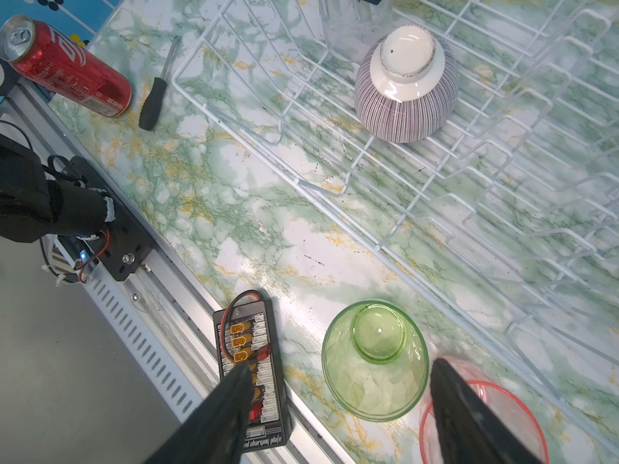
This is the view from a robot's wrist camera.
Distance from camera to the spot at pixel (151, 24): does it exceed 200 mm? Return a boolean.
true
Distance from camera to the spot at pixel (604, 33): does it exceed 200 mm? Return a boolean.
true
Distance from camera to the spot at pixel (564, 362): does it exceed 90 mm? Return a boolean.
true
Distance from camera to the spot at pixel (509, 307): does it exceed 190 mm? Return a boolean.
true
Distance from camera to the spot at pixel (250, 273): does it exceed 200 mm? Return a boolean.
true
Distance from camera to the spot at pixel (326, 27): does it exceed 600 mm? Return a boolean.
false
